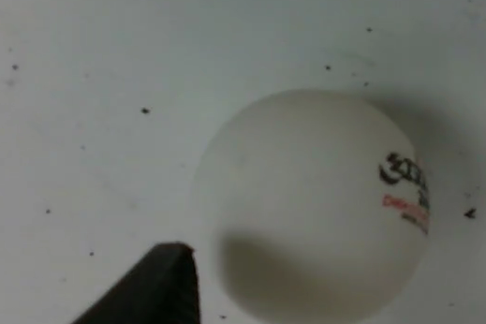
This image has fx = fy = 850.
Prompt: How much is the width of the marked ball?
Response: Something like 0.036 m.

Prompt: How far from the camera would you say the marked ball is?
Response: The marked ball sits about 0.127 m away.

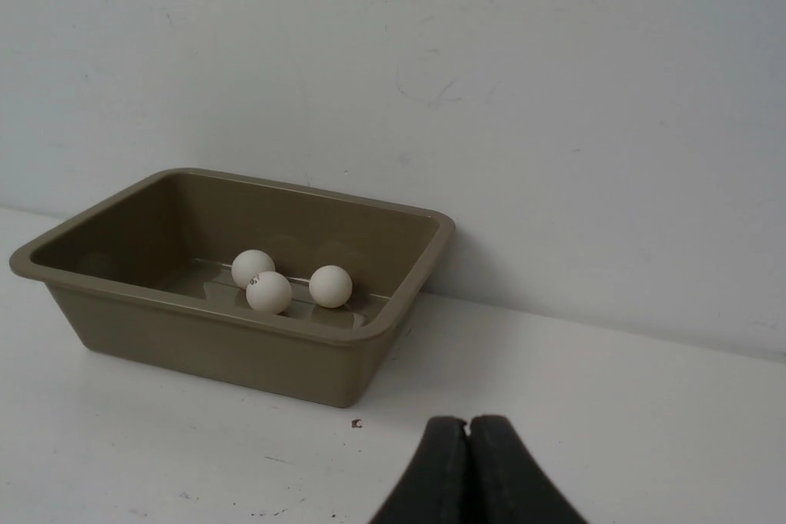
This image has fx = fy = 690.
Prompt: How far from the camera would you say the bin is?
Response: The bin sits about 0.532 m away.

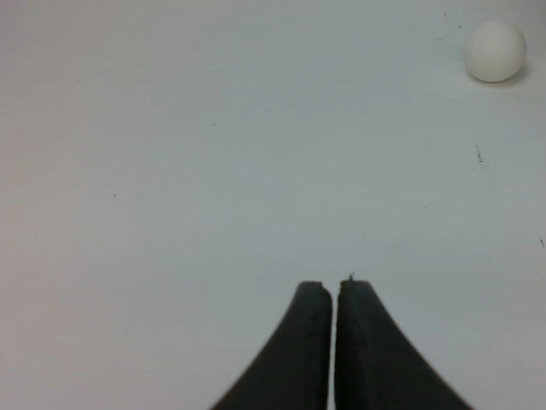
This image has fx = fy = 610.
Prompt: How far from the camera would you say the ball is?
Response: The ball sits about 0.400 m away.

